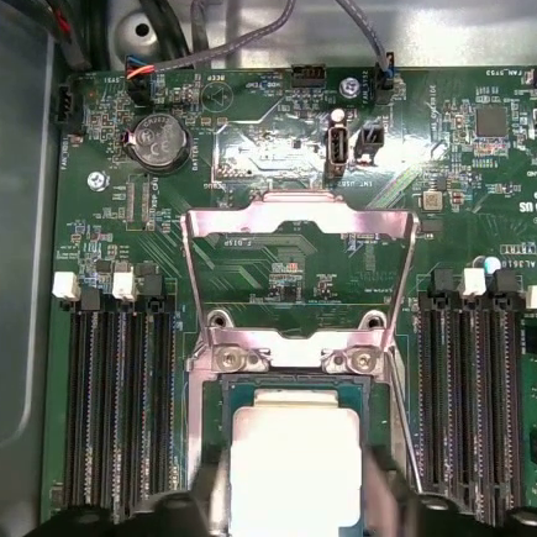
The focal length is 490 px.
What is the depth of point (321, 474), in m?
0.161
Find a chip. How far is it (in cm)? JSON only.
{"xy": [491, 117], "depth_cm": 17.9}
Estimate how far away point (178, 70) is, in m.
0.188
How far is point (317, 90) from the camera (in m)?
0.184
